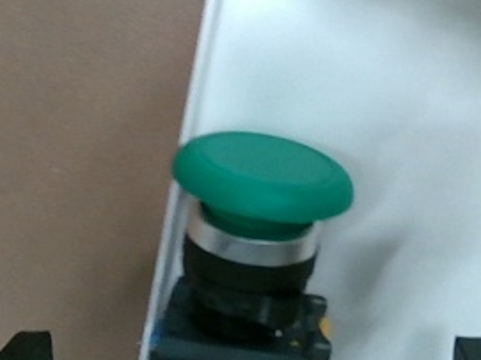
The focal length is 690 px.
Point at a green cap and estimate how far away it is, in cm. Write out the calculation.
Pixel: (261, 187)
Opposite edges: (175, 175), (351, 197)
Apparent size = sqrt((351 - 175)^2 + (197 - 175)^2) = 177 px
Physical size: about 4.0 cm
Distance from the camera = focal length * physical size / apparent size = 690 * 4.0 / 177 = 15.6 cm
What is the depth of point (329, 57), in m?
0.172
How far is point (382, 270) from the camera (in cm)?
19.0
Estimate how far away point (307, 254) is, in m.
0.159
